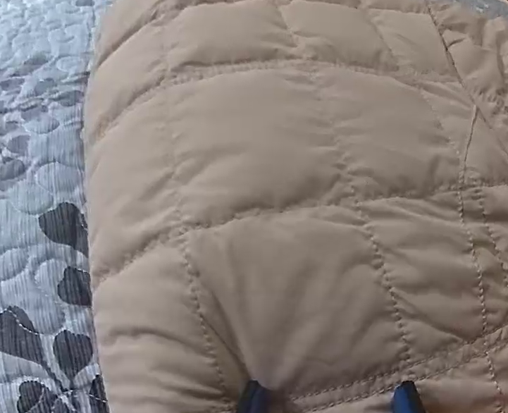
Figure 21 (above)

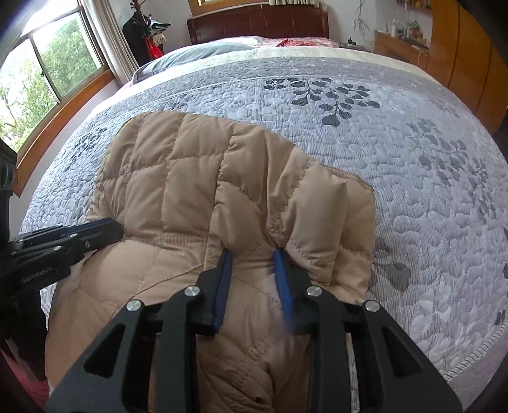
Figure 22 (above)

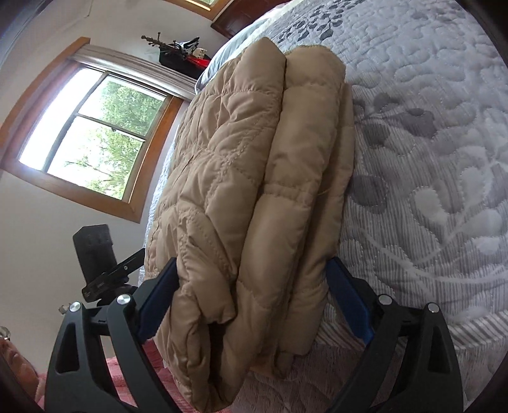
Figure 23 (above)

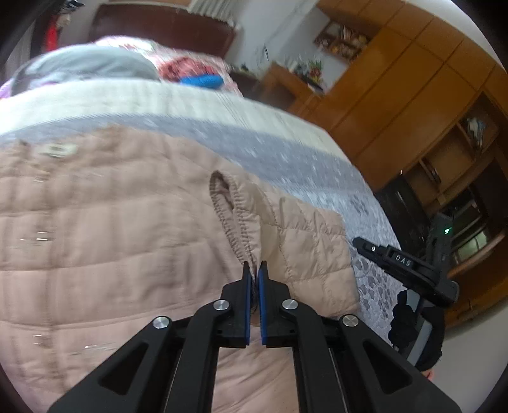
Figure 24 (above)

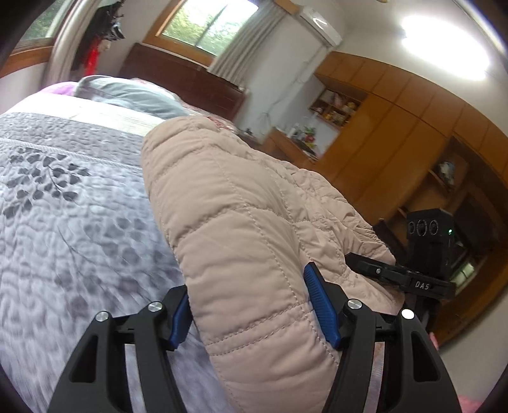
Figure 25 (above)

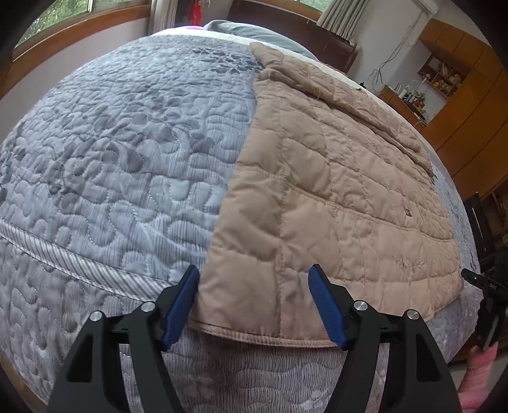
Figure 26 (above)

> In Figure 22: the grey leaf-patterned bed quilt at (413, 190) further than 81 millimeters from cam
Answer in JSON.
{"value": true}
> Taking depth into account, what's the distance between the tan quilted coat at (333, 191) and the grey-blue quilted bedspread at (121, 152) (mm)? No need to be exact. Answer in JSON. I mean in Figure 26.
{"value_mm": 199}
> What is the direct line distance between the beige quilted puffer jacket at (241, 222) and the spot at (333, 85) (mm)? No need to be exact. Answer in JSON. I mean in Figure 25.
{"value_mm": 3240}
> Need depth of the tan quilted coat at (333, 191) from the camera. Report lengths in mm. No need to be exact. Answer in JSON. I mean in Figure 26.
{"value_mm": 170}
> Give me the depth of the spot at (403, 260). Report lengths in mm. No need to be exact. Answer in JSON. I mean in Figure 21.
{"value_mm": 114}
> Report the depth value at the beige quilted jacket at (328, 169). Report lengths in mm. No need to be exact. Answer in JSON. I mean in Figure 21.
{"value_mm": 127}
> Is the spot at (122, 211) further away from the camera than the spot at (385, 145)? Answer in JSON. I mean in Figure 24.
{"value": false}
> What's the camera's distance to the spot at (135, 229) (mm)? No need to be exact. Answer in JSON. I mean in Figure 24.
{"value_mm": 169}
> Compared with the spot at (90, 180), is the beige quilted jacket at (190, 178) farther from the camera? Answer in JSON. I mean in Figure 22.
{"value": false}
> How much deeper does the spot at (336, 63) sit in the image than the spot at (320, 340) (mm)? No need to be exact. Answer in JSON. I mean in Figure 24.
{"value_mm": 1865}
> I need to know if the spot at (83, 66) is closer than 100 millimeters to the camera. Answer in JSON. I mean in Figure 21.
{"value": false}
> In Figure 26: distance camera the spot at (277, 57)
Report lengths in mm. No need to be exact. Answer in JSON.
{"value_mm": 269}
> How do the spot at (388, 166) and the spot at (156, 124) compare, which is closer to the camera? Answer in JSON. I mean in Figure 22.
{"value": "spot at (156, 124)"}
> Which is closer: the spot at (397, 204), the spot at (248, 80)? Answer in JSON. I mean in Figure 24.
{"value": "spot at (397, 204)"}
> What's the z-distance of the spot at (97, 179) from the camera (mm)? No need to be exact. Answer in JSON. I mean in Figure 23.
{"value_mm": 1301}
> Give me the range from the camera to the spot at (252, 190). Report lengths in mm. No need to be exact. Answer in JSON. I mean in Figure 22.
{"value_mm": 117}
